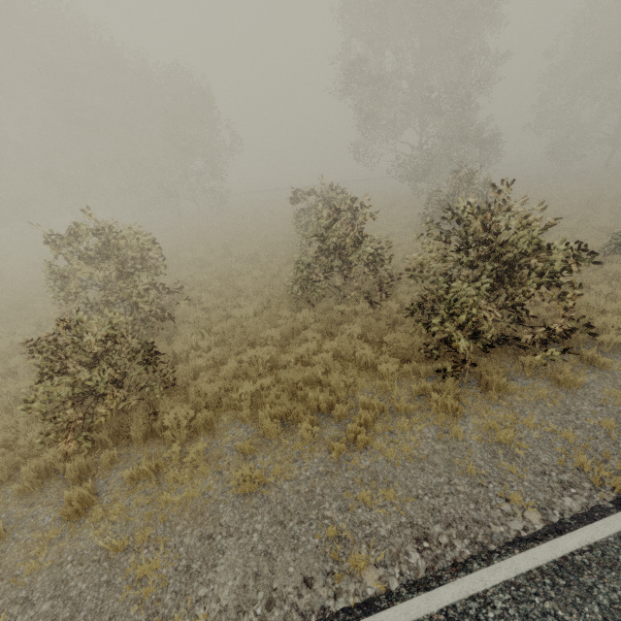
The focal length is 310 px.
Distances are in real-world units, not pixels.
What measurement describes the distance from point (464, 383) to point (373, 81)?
22804 mm

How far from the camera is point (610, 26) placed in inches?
1067

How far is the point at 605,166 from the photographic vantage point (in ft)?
106

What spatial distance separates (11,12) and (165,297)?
92.5 feet

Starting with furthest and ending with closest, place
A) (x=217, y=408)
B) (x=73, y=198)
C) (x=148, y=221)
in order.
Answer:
(x=148, y=221), (x=73, y=198), (x=217, y=408)

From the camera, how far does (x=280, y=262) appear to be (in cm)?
1458

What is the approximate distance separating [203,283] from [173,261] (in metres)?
4.48

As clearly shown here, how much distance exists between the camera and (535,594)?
11.0 feet

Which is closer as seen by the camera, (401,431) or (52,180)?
(401,431)

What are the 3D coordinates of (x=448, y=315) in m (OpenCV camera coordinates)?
(2.73, 0.11, 6.12)

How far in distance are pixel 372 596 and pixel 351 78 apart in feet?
84.0

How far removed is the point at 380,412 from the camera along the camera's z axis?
608 cm

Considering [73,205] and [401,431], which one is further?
[73,205]

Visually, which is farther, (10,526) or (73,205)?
(73,205)

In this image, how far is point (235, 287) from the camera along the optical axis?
12477 mm

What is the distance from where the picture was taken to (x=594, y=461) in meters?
4.80

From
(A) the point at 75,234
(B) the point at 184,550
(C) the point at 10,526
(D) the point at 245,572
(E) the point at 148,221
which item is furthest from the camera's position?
(E) the point at 148,221

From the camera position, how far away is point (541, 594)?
11.0ft

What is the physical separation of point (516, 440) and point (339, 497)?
3152mm

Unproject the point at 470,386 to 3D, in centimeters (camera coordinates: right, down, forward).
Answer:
(334, 160, 650)

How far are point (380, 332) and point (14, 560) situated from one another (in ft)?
25.5

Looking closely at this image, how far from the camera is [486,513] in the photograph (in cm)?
428

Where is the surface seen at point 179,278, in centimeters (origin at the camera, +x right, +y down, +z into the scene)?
(-581, -140, 1381)
